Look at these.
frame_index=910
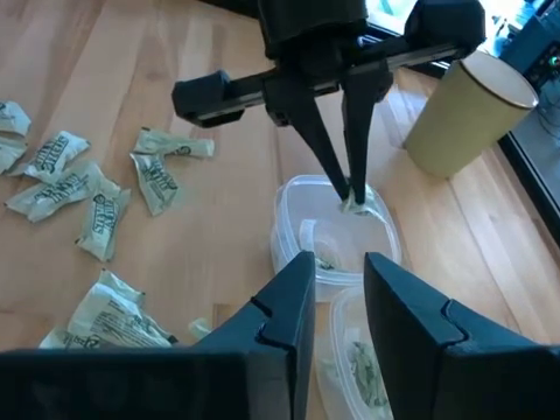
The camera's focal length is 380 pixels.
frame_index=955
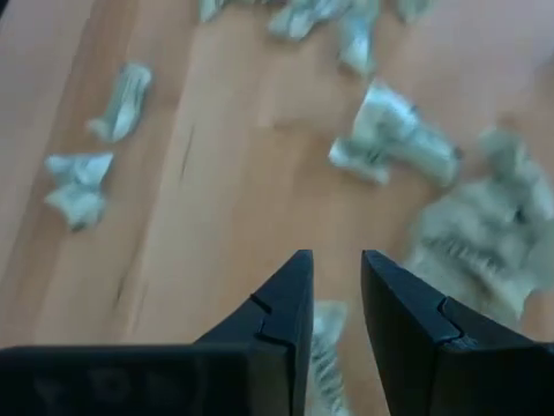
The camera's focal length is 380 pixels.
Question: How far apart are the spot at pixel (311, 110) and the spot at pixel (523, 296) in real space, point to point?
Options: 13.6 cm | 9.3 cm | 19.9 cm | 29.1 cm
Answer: 13.6 cm

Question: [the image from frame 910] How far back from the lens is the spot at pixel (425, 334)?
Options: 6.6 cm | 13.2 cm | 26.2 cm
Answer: 6.6 cm

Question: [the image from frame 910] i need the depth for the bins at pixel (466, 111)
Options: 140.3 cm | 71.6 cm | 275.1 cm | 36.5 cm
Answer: 36.5 cm

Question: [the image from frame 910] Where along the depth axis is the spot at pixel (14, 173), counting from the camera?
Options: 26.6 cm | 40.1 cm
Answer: 26.6 cm

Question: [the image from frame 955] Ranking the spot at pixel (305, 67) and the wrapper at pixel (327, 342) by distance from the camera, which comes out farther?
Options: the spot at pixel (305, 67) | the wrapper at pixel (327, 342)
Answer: the spot at pixel (305, 67)

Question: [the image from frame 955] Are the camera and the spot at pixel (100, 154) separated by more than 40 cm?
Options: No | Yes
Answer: No

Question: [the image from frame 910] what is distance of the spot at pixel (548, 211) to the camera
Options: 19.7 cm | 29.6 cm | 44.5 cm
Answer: 44.5 cm

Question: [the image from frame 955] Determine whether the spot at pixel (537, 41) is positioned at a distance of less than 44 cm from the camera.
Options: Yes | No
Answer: Yes

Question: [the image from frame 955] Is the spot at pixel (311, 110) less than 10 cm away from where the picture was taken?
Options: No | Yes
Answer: No

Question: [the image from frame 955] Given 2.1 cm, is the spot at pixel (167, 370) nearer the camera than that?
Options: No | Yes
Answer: No

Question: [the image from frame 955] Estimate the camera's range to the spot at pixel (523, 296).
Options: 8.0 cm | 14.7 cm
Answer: 14.7 cm

